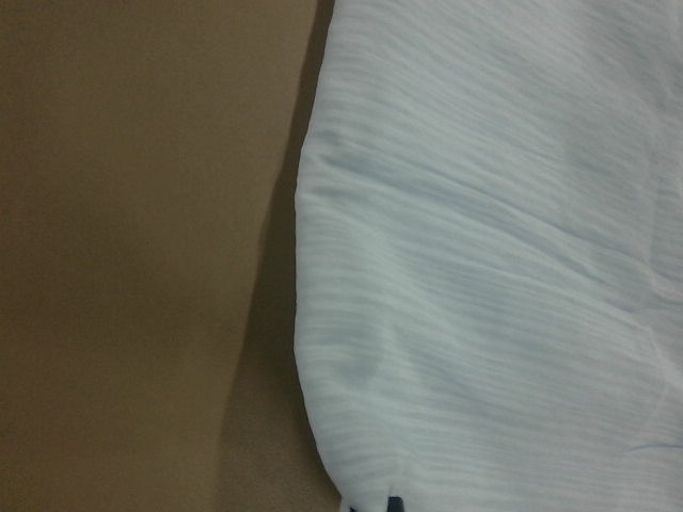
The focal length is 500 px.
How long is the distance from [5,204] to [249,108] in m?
0.09

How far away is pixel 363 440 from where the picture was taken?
6.57 inches

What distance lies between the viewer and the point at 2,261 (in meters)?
0.16

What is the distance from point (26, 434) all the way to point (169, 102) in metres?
0.12

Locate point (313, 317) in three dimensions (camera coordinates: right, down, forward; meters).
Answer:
(-0.010, 0.020, 0.172)

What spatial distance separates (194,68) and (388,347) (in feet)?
0.40

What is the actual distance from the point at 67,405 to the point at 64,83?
107 millimetres

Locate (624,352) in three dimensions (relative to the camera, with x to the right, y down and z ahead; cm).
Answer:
(12.6, 4.2, 22.1)

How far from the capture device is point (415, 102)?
197 mm

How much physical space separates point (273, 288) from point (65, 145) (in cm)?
8.5

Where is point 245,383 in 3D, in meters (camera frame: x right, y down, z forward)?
(-0.034, 0.045, 0.178)

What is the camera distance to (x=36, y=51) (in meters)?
0.16

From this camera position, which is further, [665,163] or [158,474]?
[665,163]

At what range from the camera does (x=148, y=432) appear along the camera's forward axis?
169mm

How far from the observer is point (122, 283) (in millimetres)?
168

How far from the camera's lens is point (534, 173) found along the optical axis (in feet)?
0.70

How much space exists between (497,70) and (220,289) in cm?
14.7

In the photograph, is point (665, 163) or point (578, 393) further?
point (665, 163)

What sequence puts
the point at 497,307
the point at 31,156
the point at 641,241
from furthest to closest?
the point at 641,241, the point at 497,307, the point at 31,156

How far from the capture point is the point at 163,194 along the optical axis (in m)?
0.17

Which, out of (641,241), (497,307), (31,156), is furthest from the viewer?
(641,241)

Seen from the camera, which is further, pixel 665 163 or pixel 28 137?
pixel 665 163

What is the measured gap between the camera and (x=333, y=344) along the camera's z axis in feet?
0.57
